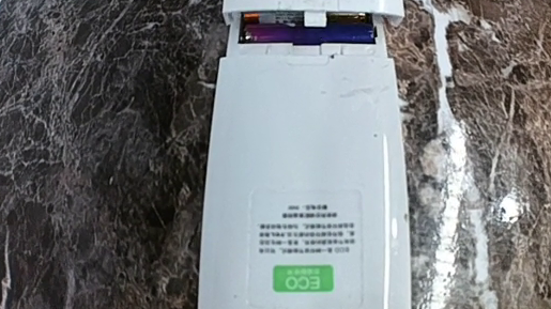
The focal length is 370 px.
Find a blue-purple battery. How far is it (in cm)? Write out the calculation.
Pixel: (361, 32)
Edges: (243, 34), (373, 34)
Apparent size = 373 - 243 = 130 px
Real size ~ 4.2 cm
Distance from the camera = focal length * real size / apparent size = 370 * 4.2 / 130 = 12.0 cm
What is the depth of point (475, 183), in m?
0.11
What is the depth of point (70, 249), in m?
0.11
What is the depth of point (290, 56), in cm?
11.0
